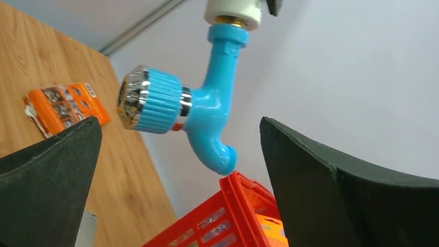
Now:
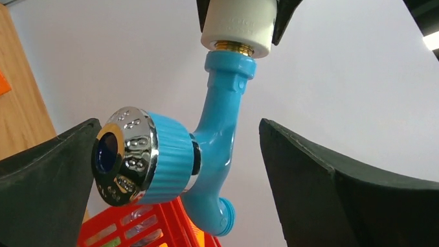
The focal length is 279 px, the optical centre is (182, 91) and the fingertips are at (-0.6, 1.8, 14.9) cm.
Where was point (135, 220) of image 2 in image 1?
[211, 224]
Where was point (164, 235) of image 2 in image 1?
[237, 238]
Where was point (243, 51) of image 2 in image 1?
[236, 23]
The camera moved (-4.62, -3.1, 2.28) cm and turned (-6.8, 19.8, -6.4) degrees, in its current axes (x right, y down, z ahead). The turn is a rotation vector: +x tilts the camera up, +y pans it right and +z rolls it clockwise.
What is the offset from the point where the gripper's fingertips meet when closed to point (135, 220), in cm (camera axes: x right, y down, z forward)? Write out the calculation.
In image 1: (211, 224)
Lens distortion: small
With the camera's turn undone = (211, 224) rotated by (6.8, -19.8, 6.4) degrees = (101, 186)
Shift in x = 101 - 135 = -34 px
Pixels from centre = 101 - 182 = -81 px
Depth = (focal length · move right - pixels from centre · move ahead) / shift = (279 · (-4.62) - (-81) · 2.28) / (-34) = (-1288.98 - (-184.68)) / (-34) = -1104.3 / (-34) = 32.5 cm
Right of the camera = (x - centre x) · depth / focal length = (135 - 182) · 32.5 / 279 = -5.5 cm
Down from the camera = (y - centre y) · depth / focal length = (220 - 91) · 32.5 / 279 = 15.0 cm
From the fingertips = (right, down, depth) - fingertips = (-5.5, 15.0, 32.5) - (-0.6, 1.8, 14.9) = (-4.9, 13.2, 17.6) cm
Between the fingers? no
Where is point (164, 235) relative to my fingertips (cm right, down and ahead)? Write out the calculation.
In image 1: (237, 238)
Lens distortion: small
With the camera's turn undone = (237, 238) rotated by (6.8, -19.8, 6.4) degrees = (125, 198)
Shift in x = 125 - 164 = -39 px
Pixels from centre = 125 - 182 = -57 px
Depth = (focal length · move right - pixels from centre · move ahead) / shift = (279 · (-4.62) - (-57) · 2.28) / (-39) = (-1288.98 - (-129.96)) / (-39) = -1159.02 / (-39) = 29.7 cm
Right of the camera = (x - centre x) · depth / focal length = (164 - 182) · 29.7 / 279 = -1.9 cm
Down from the camera = (y - centre y) · depth / focal length = (235 - 91) · 29.7 / 279 = 15.3 cm
From the fingertips = (right, down, depth) - fingertips = (-1.9, 15.3, 29.7) - (-0.6, 1.8, 14.9) = (-1.3, 13.5, 14.8) cm
Between the fingers? no
